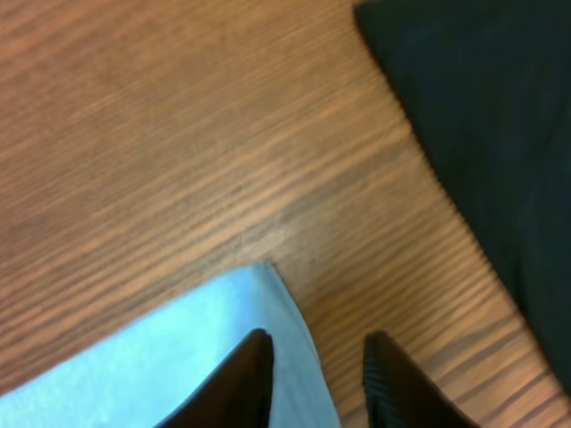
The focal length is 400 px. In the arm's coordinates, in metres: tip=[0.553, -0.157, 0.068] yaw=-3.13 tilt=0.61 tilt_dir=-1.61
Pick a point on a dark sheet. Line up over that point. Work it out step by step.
Dark sheet: pixel (542, 132)
Where the gripper would land: (310, 321)
Gap right in the image ≈ 0.104 m
Gap up in the image ≈ 0.083 m
Image right, in the arm's axes = (cos(yaw), sin(yaw)) = (cos(-3.13), sin(-3.13)) = (-1.000, -0.012)
Image up, in the arm's axes = (-sin(yaw), cos(yaw)) = (0.012, -1.000)
Move = gap right × image right + gap up × image up = 0.104 × (-1.000, -0.012) + 0.083 × (0.012, -1.000) = (-0.103, -0.084) m
New position = tip + move = (0.553, -0.157) + (-0.103, -0.084) = (0.450, -0.241) m
Distance to move = √((-0.103)² + (-0.084)²) = 0.133 m
Lined up to begin with (within 0.02 m)? 0.133 ≥ 0.02, so no
